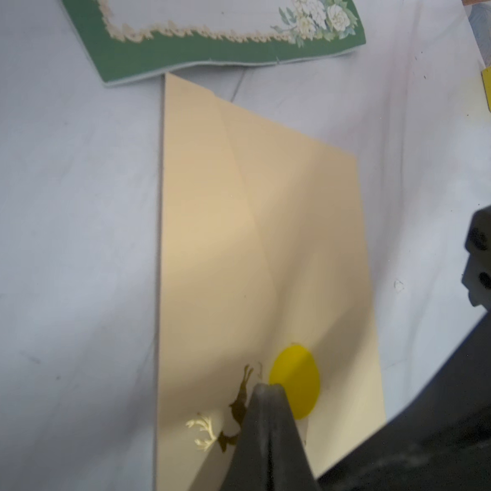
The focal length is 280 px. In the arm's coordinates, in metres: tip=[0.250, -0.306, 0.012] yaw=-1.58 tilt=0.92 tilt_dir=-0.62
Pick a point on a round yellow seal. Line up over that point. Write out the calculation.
Round yellow seal: at (294, 380)
Going straight down, the gripper lands at: (271, 402)
Error right in the image ≈ 0.012 m
Error up in the image ≈ 0.005 m
Image right, in the arm's axes = (cos(yaw), sin(yaw)) = (cos(-1.58), sin(-1.58)) = (-0.009, -1.000)
Image up, in the arm's axes = (-sin(yaw), cos(yaw)) = (1.000, -0.009)
Move = error right × image right + error up × image up = 0.012 × (-0.009, -1.000) + 0.005 × (1.000, -0.009) = (0.005, -0.012) m
Target = tip + move = (0.250, -0.306) + (0.005, -0.012) = (0.255, -0.318) m
Length of the move = √(0.005² + (-0.012)²) = 0.013 m
Lined up before the move (within 0.02 m)? 0.013 < 0.02, so yes
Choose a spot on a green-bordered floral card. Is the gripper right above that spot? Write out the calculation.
Green-bordered floral card: at (221, 39)
Going straight down, the gripper lands at: (271, 402)
Error right in the image ≈ -0.023 m
Error up in the image ≈ 0.130 m
Image right, in the arm's axes = (cos(yaw), sin(yaw)) = (cos(-1.58), sin(-1.58)) = (-0.009, -1.000)
Image up, in the arm's axes = (-sin(yaw), cos(yaw)) = (1.000, -0.009)
Move = error right × image right + error up × image up = -0.023 × (-0.009, -1.000) + 0.130 × (1.000, -0.009) = (0.130, 0.022) m
Target = tip + move = (0.250, -0.306) + (0.130, 0.022) = (0.380, -0.284) m
Length of the move = √(0.130² + 0.022²) = 0.132 m
Lined up (within 0.02 m)? 0.132 ≥ 0.02, so no
